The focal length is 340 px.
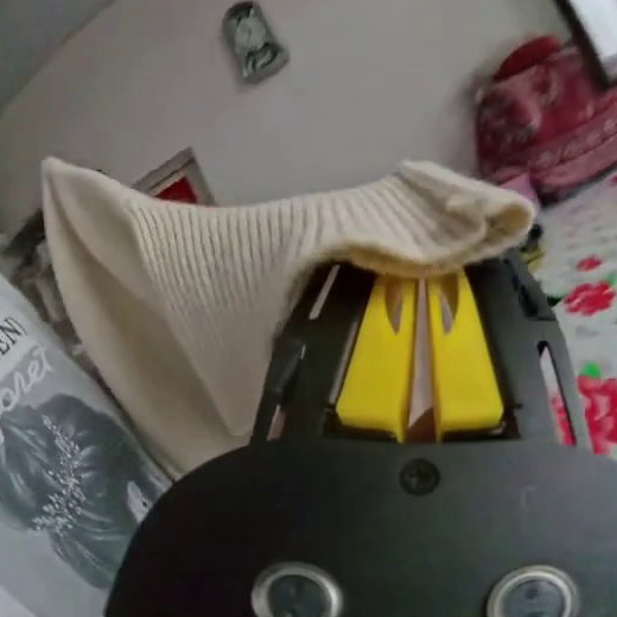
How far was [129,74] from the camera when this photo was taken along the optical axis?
1.763 m

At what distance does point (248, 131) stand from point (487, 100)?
1.322 metres

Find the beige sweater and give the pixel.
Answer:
(310, 242)

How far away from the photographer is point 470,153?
1543 mm

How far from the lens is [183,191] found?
2.082 m

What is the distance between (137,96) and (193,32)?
0.549 meters

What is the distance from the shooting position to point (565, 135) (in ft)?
3.311

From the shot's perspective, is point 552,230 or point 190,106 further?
point 190,106

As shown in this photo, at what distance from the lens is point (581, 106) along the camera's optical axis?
0.944 meters

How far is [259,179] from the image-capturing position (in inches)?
72.46

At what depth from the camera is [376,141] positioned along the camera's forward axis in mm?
1638

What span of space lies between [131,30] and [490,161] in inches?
97.90

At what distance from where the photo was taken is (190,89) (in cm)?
172.9

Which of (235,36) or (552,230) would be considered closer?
(552,230)

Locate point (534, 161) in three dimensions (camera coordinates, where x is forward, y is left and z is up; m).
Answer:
(1.111, -0.959, 0.604)

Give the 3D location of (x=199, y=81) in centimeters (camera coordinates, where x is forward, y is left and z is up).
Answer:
(169.9, 73.9, 127.5)

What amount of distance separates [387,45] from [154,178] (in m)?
1.701

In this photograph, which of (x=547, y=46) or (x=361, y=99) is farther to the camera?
(x=361, y=99)
